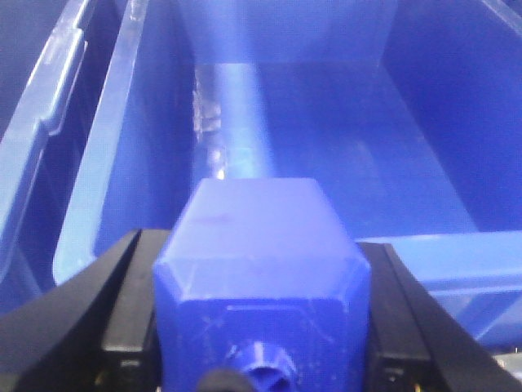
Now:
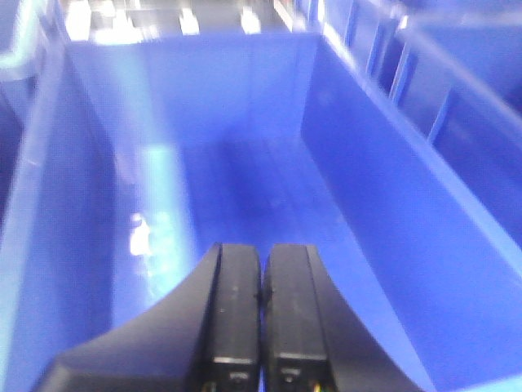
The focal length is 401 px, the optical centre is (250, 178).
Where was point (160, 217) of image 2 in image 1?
[236, 121]
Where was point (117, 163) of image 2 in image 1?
[196, 72]
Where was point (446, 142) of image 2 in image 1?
out of view
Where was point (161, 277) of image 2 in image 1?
[237, 169]
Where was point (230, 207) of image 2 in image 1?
[305, 118]
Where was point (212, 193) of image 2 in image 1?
[287, 105]
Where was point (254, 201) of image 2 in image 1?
[329, 115]
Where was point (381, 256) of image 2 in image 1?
[465, 169]
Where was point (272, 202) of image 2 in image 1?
[349, 118]
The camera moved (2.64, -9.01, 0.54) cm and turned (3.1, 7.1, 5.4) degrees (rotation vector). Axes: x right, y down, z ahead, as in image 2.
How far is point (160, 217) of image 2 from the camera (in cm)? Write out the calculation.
In image 1: (236, 121)
Lens distortion: small
Without the rotation = (236, 121) rotated by (-3.1, -7.1, -5.4) degrees = (182, 146)
Shift in y = 146 - 217 = -71 px
Pixels from centre = 146 - 178 = -32 px
Depth = (focal length · move down - pixels from centre · move ahead) / shift = (401 · (-9.01) - (-32) · 0.54) / (-71) = (-3613.01 - (-17.28)) / (-71) = -3595.73 / (-71) = 50.6 cm
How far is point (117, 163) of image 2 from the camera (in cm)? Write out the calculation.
In image 1: (196, 72)
Lens distortion: small
Without the rotation = (196, 72) rotated by (-3.1, -7.1, -5.4) degrees = (136, 100)
Shift in y = 100 - 163 = -63 px
Pixels from centre = 100 - 178 = -78 px
Depth = (focal length · move down - pixels from centre · move ahead) / shift = (401 · (-9.01) - (-78) · 0.54) / (-63) = (-3613.01 - (-42.12)) / (-63) = -3570.89 / (-63) = 56.7 cm
